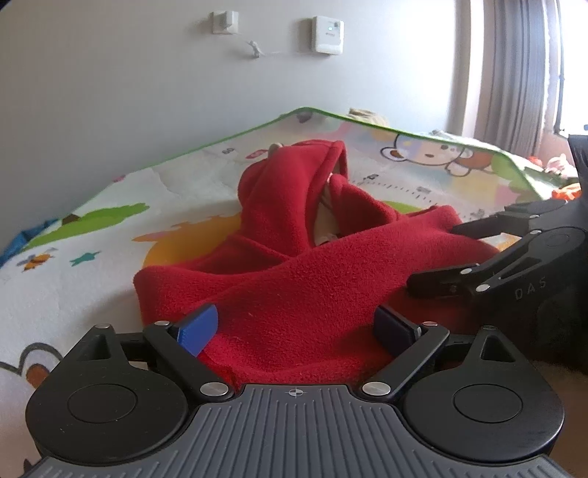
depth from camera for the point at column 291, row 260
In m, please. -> 0.174 meters
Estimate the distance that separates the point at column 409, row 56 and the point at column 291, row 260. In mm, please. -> 1432 millimeters
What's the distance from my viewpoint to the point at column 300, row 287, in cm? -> 16.3 centimeters
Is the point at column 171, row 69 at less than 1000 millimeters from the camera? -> Yes
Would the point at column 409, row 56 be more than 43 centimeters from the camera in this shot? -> Yes
